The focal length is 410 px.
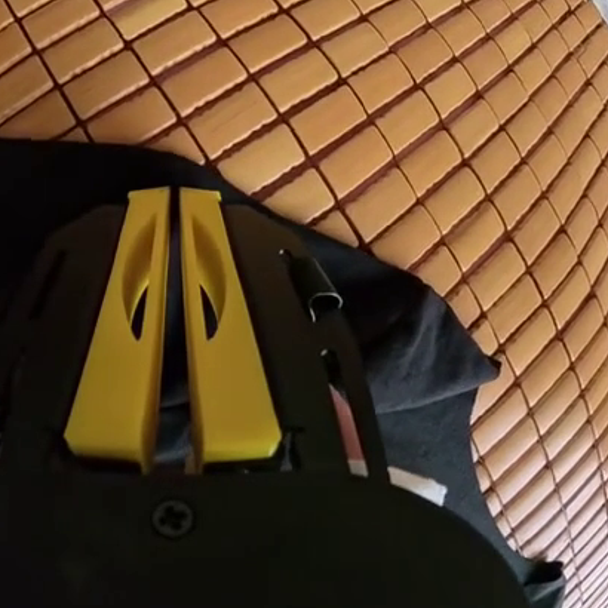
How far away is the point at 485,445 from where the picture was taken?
0.206 metres

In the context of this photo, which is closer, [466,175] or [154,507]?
[154,507]

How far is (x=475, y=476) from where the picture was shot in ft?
0.672

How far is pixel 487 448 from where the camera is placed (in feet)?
0.679

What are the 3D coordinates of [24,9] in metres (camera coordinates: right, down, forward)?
(-0.117, -0.125, 0.119)

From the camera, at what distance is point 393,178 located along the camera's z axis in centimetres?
17.8

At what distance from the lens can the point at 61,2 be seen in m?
0.124

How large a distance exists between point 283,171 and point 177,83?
0.057 m

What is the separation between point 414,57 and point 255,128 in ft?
0.302

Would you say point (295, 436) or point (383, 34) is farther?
point (383, 34)

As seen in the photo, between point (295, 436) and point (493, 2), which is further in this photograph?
point (493, 2)

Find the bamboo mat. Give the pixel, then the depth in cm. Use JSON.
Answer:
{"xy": [352, 60], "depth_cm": 16.8}

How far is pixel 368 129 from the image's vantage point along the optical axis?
17.2 centimetres

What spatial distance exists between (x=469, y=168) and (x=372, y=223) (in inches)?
2.43

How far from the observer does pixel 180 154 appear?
0.147m

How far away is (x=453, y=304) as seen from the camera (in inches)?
7.55

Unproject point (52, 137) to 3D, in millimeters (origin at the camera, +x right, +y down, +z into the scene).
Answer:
(-97, -63, 131)
